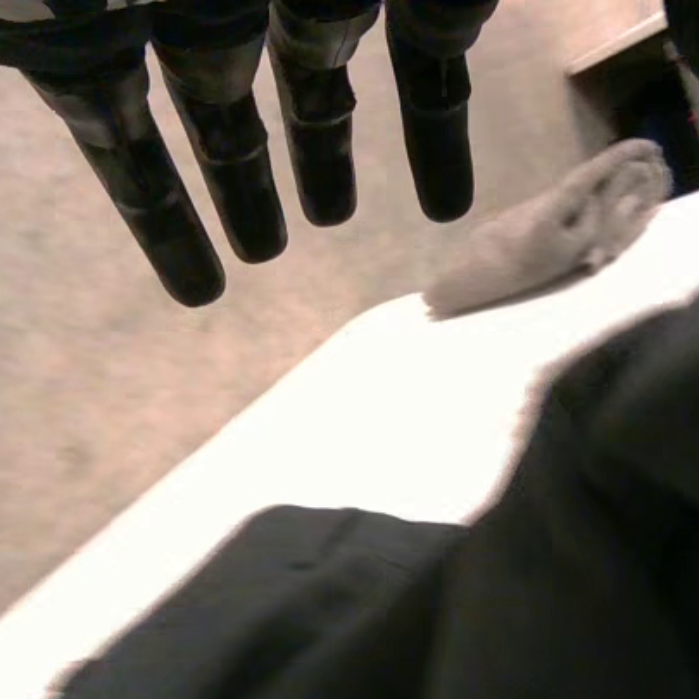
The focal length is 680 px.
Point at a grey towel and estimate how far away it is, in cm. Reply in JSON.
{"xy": [563, 233], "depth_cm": 56.8}
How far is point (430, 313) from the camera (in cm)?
75.3
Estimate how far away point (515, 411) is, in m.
0.43
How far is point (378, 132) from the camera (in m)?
1.05
